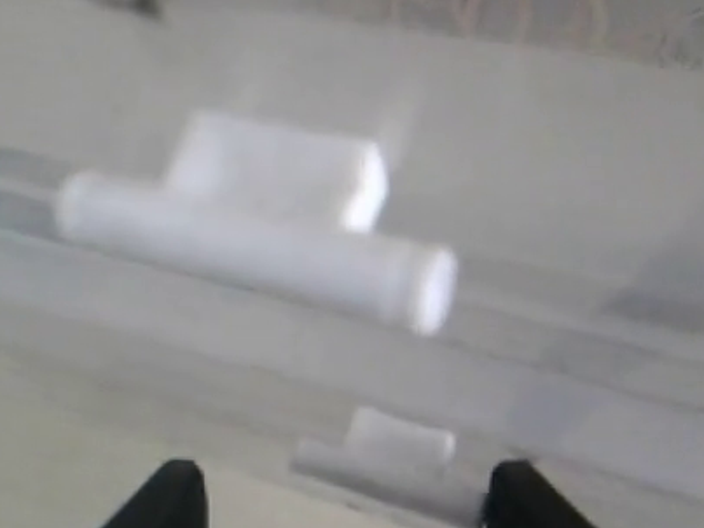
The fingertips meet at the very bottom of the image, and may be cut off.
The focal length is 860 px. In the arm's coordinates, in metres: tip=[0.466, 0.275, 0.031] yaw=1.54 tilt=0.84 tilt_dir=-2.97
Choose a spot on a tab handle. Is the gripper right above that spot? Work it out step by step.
Tab handle: at (259, 247)
Going straight down, the gripper lands at: (354, 517)
Offset right in the image ≈ 0.007 m, ignoring height (the point only appears left of the landing spot because of the viewpoint)
Offset up in the image ≈ 0.003 m
Image right, in the arm's axes = (cos(yaw), sin(yaw)) = (cos(1.54), sin(1.54)) = (0.031, 1.000)
Image up, in the arm's axes = (-sin(yaw), cos(yaw)) = (-1.000, 0.031)
Move = offset right · image right + offset up · image up = 0.007 · (0.031, 1.000) + 0.003 · (-1.000, 0.031) = (-0.003, 0.007) m
New position = tip + move = (0.466, 0.275) + (-0.003, 0.007) = (0.463, 0.282) m
Length of the move = √((-0.003)² + 0.007²) = 0.008 m
Lined up (within 0.02 m)? 0.008 < 0.02, so yes
